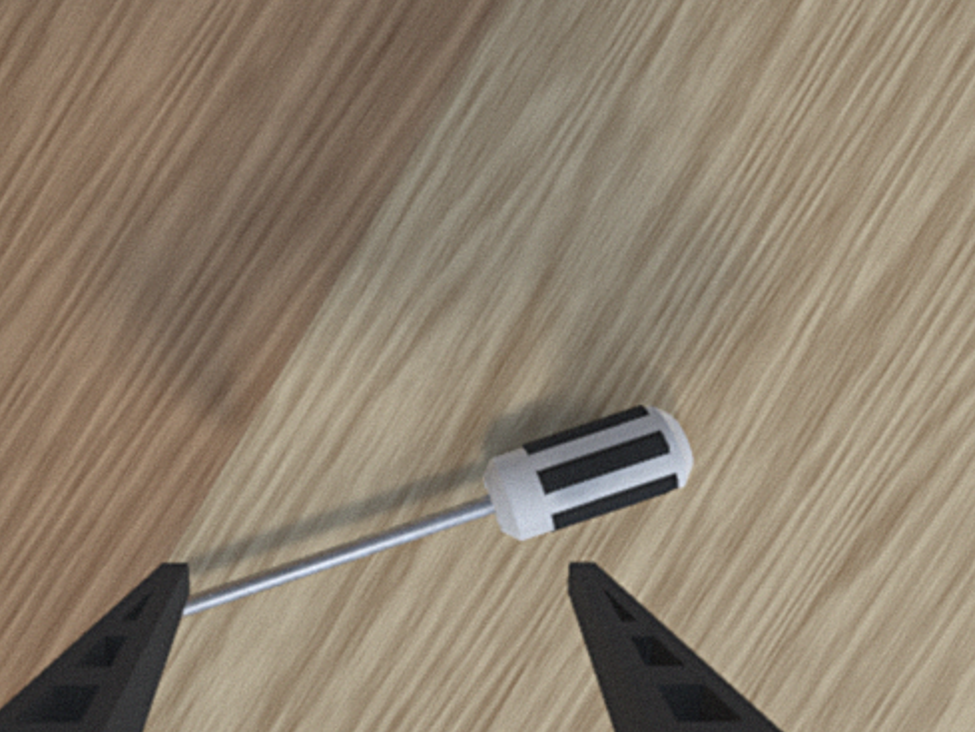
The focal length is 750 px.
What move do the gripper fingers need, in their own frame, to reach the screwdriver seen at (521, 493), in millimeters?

29 to the right, 5 up, 21 forward

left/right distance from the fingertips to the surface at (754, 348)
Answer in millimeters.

84 to the right

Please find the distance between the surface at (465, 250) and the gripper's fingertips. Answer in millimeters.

73

